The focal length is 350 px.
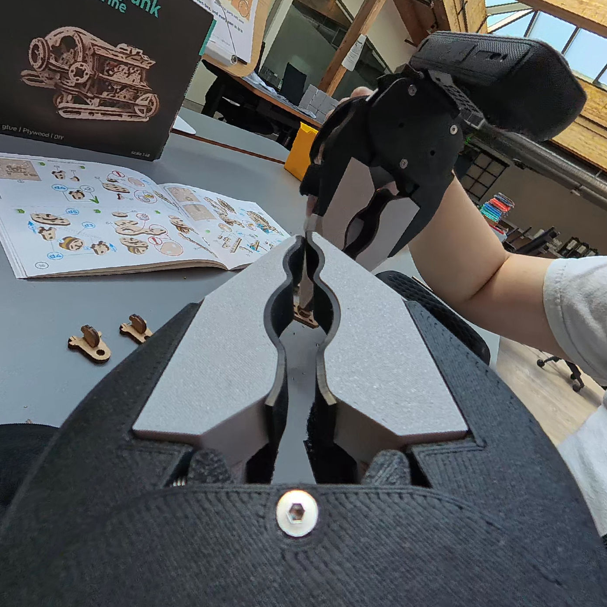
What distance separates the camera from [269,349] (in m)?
0.083

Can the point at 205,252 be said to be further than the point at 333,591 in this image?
Yes

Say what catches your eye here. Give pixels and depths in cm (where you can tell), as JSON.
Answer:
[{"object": "open instruction booklet", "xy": [115, 211], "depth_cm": 27.4}, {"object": "dark kit box", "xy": [60, 29], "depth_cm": 25.8}, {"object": "plate", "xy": [304, 317]}]

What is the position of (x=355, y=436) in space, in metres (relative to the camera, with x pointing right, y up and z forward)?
(0.010, -0.026, 0.073)

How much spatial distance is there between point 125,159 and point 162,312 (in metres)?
0.240

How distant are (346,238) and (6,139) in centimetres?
29.7

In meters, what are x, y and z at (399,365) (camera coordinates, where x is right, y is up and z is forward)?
(0.021, -0.013, 0.079)

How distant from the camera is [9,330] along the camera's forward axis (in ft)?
0.566

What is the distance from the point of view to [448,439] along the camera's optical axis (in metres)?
0.066

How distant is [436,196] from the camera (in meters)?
0.236

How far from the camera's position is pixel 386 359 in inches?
3.15

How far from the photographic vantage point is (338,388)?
2.93 inches

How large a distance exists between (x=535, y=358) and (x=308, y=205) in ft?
13.877

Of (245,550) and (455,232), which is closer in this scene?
(245,550)

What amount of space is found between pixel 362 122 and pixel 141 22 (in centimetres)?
24.4

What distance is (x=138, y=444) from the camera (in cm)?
6.7

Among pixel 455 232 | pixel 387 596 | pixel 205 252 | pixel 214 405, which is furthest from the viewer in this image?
pixel 455 232

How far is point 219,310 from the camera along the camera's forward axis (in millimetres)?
94
